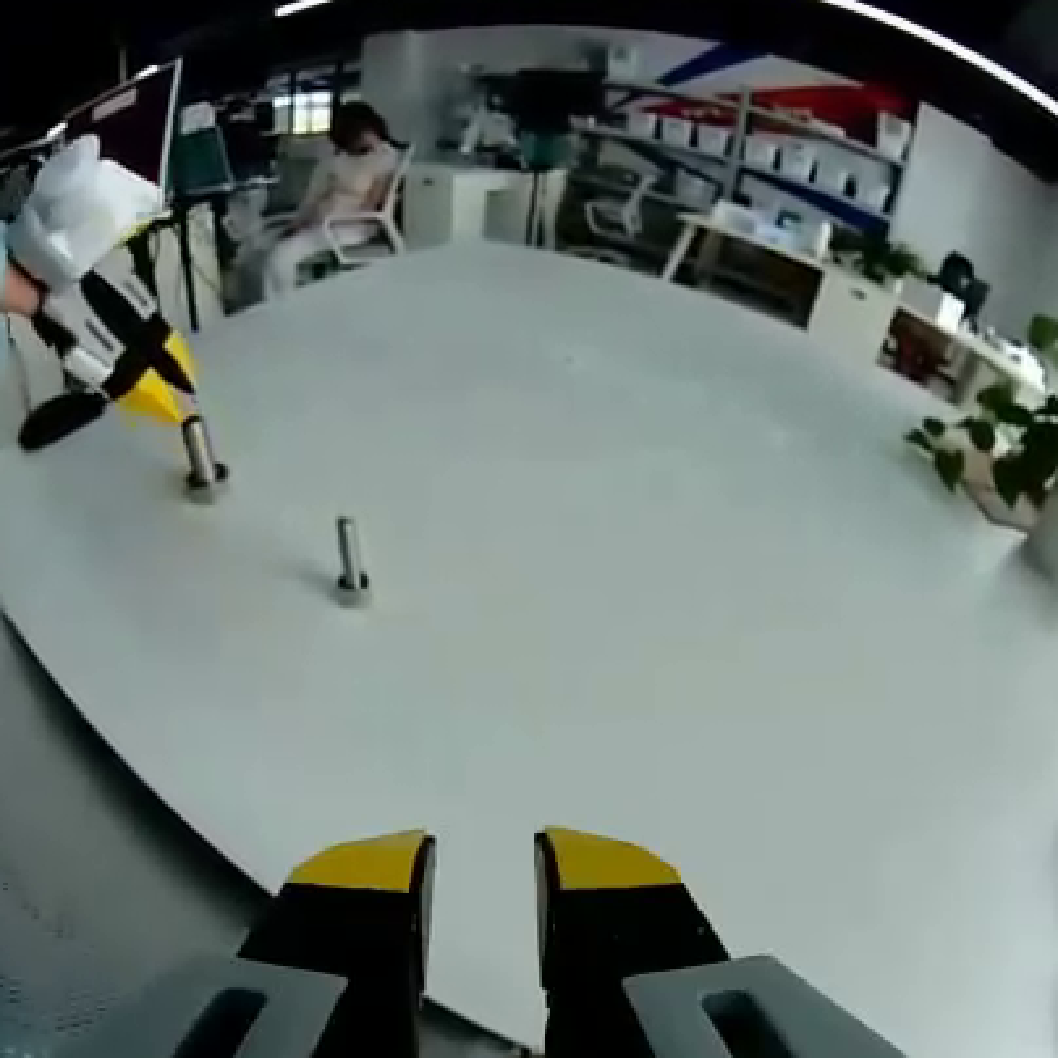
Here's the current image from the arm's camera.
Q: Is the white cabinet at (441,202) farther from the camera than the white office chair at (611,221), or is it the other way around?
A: the white office chair
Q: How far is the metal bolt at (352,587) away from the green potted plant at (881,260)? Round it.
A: 345 centimetres
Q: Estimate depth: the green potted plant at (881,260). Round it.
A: 202 centimetres
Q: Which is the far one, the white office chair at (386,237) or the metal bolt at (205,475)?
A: the white office chair
